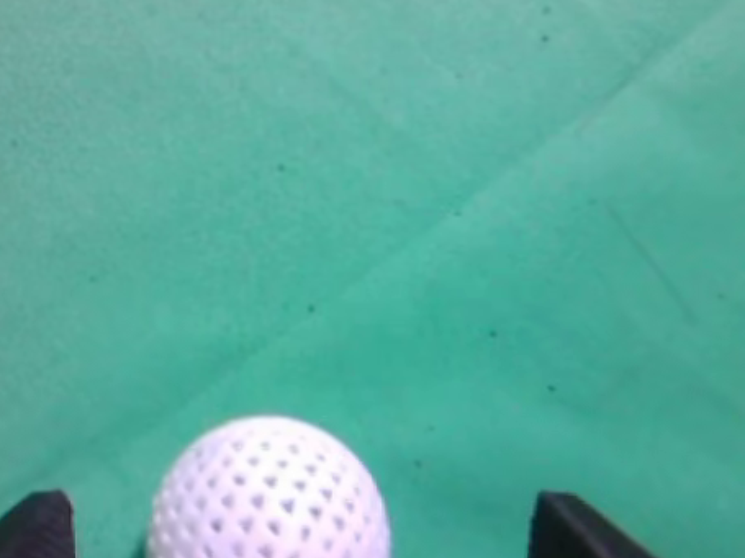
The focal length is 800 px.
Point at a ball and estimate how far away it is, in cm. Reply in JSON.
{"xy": [269, 544], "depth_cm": 12.0}
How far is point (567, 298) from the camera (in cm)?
16.9
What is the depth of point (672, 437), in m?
0.169
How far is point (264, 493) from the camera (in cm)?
12.0
